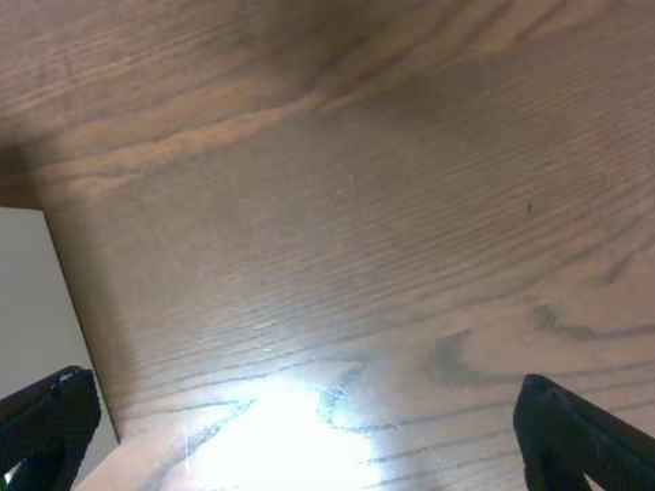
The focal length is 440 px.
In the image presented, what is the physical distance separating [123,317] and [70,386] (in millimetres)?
254

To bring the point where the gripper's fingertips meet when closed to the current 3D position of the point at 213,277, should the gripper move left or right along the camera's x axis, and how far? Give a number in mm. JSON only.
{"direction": "left", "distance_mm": 77}

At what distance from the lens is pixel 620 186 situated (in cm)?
31.7

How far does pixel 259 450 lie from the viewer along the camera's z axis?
320 millimetres

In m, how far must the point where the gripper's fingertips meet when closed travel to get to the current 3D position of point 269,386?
0.238

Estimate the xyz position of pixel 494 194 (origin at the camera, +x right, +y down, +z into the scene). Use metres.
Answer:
(0.117, -0.036, 0.317)

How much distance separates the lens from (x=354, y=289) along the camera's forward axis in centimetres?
31.8

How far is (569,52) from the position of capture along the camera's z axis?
316 mm

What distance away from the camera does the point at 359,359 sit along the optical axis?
0.319 m

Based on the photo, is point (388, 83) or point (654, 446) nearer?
point (654, 446)

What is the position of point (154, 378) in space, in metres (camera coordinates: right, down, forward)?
(-0.128, 0.098, 0.319)

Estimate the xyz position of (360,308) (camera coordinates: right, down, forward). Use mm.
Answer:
(23, 45, 318)

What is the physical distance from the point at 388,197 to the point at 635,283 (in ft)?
0.592

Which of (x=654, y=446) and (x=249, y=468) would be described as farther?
(x=249, y=468)

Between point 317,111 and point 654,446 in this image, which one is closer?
point 654,446

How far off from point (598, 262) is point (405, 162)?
0.493ft

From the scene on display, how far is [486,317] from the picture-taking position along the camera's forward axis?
1.045ft

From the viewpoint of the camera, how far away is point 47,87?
0.316m

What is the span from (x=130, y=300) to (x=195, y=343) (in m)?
0.058

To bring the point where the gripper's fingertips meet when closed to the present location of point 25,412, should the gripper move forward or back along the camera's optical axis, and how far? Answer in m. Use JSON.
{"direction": "back", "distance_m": 0.021}

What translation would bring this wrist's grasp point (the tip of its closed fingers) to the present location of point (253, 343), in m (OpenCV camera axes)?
(-0.048, 0.036, 0.224)

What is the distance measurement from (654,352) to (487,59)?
234 mm

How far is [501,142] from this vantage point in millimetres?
317

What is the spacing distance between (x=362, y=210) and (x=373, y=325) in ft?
0.269

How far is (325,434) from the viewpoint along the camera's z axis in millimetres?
320
